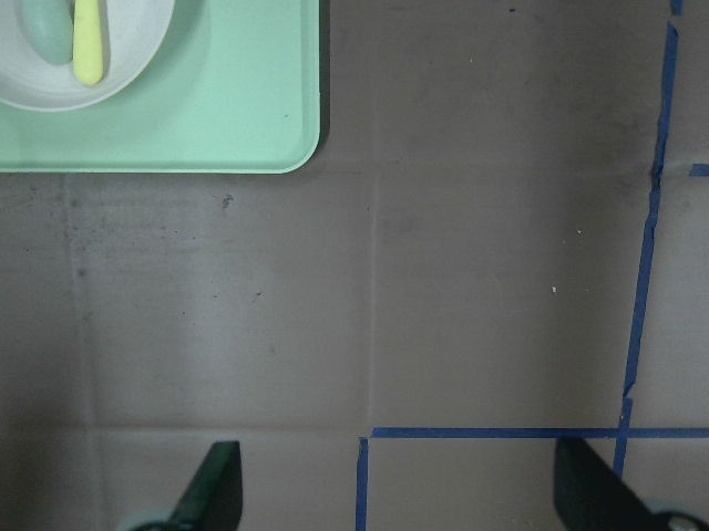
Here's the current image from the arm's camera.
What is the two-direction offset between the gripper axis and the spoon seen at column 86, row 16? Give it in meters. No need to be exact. You'd move 0.21 m to the left and 0.22 m up.
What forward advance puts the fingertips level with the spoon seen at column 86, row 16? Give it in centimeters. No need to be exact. Around 24 cm forward.
